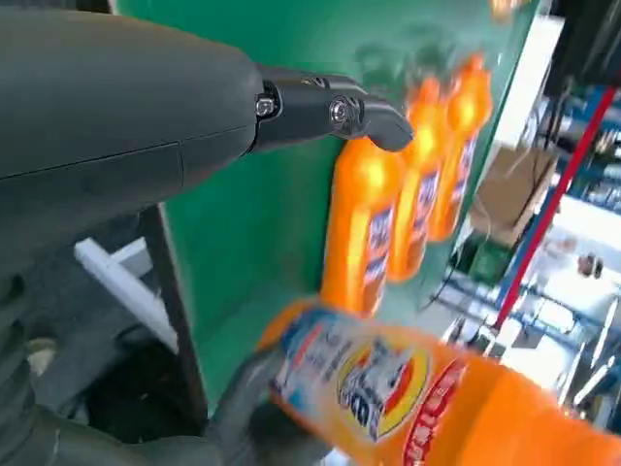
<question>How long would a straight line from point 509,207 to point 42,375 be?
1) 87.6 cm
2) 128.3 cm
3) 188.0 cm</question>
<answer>2)</answer>
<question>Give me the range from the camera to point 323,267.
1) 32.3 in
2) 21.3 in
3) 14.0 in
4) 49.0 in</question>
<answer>2)</answer>
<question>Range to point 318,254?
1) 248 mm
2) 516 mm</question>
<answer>2)</answer>
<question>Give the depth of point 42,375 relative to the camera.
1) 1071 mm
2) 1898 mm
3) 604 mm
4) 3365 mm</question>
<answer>1)</answer>
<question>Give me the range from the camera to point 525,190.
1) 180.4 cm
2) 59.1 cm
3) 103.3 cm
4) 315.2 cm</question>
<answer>3)</answer>
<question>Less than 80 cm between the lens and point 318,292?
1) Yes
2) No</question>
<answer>1)</answer>
